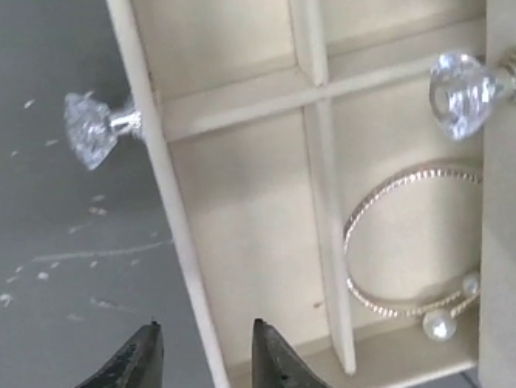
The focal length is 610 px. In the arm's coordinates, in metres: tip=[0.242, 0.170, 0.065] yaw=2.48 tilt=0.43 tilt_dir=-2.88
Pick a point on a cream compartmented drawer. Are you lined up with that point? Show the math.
Cream compartmented drawer: pixel (286, 11)
Where the gripper would land: (182, 278)
Offset right in the picture ~ 0.034 m
Offset up in the picture ~ 0.067 m
Picture right, in the arm's axes = (cos(yaw), sin(yaw)) = (cos(2.48), sin(2.48)) = (-0.789, 0.614)
Picture up, in the arm's axes = (-sin(yaw), cos(yaw)) = (-0.614, -0.789)
Move = offset right * picture right + offset up * picture up = 0.034 * (-0.789, 0.614) + 0.067 * (-0.614, -0.789) = (-0.068, -0.032) m
Goal = tip + move = (0.242, 0.170) + (-0.068, -0.032) = (0.174, 0.138) m
Distance to move = sqrt((-0.068)**2 + (-0.032)**2) = 0.075 m
Lined up (within 0.02 m)? 0.075 >= 0.02, so no
